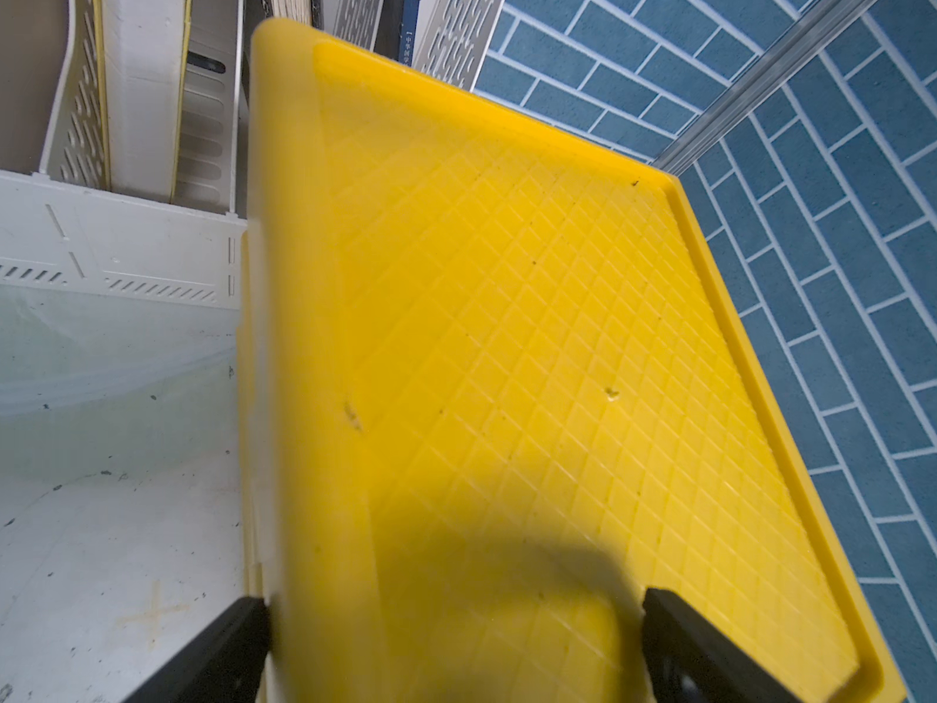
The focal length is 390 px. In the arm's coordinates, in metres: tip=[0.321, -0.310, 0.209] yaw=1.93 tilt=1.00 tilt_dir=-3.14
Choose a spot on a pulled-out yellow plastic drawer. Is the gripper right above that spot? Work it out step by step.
Pulled-out yellow plastic drawer: pixel (518, 447)
Where the gripper would land: (452, 599)
Offset right in the image ≈ 0.005 m
Offset up in the image ≈ 0.030 m
Image right, in the arm's axes = (cos(yaw), sin(yaw)) = (cos(1.93), sin(1.93)) = (-0.352, 0.936)
Image up, in the arm's axes = (-sin(yaw), cos(yaw)) = (-0.936, -0.352)
Move = offset right × image right + offset up × image up = 0.005 × (-0.352, 0.936) + 0.030 × (-0.936, -0.352) = (-0.030, -0.006) m
Target = tip + move = (0.321, -0.310) + (-0.030, -0.006) = (0.291, -0.316) m
Length of the move = √((-0.030)² + (-0.006)²) = 0.031 m
Lined up (within 0.02 m)? 0.031 ≥ 0.02, so no
